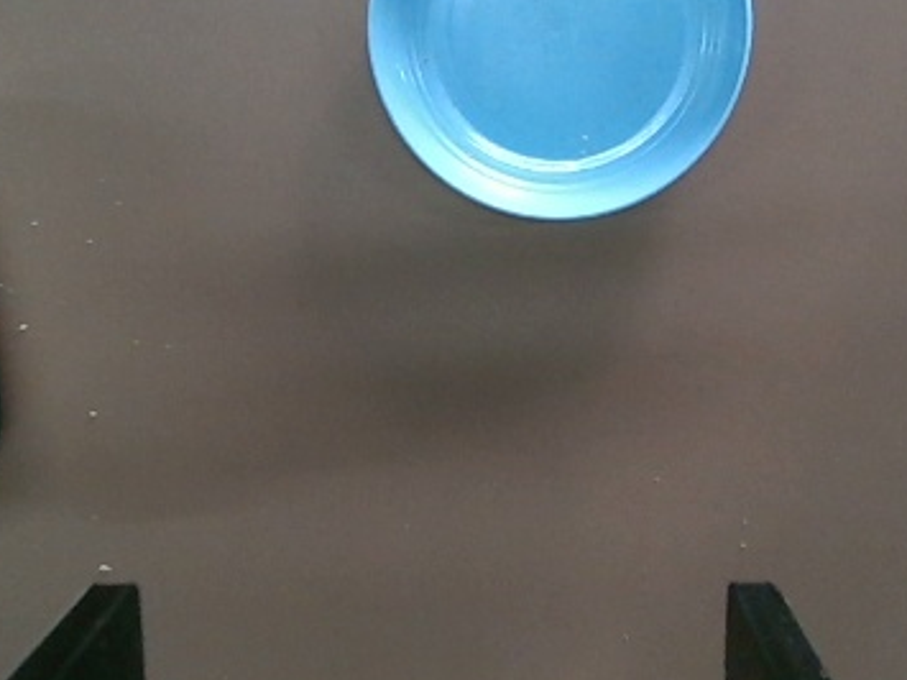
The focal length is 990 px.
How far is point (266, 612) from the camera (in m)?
0.611
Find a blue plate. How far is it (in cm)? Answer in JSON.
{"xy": [558, 6], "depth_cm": 52.8}
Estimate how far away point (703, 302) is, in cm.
56.7
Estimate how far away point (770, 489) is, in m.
0.591
